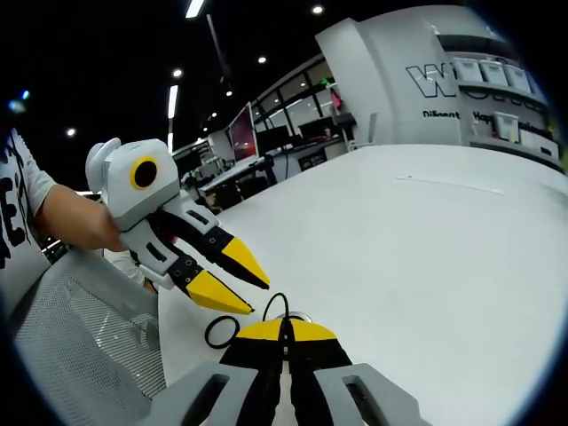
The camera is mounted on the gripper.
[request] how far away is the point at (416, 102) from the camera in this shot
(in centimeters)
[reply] About 141.6 cm.
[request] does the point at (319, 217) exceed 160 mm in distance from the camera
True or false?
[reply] True.
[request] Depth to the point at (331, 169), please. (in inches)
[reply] About 27.1 in.
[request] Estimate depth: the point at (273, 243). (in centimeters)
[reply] About 31.5 cm.
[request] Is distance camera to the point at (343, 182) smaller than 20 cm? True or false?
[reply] False.
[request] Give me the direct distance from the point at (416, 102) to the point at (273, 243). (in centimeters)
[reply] About 239.4 cm.
